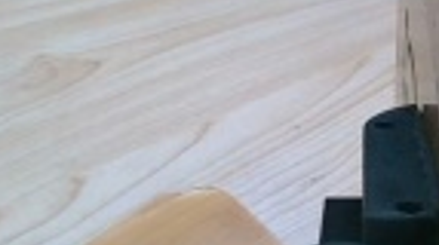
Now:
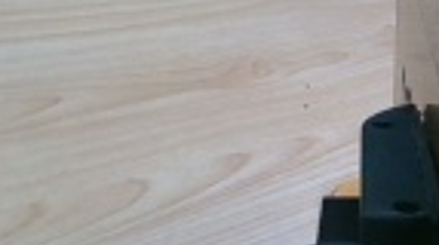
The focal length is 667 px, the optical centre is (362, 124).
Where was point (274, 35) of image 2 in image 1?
out of view
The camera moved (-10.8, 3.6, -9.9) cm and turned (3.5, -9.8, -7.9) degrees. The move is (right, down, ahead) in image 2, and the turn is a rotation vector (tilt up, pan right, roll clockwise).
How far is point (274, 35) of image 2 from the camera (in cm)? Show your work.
Match in image 1: out of view, so can't triangulate
Depth by eye ≈ 39.2 cm
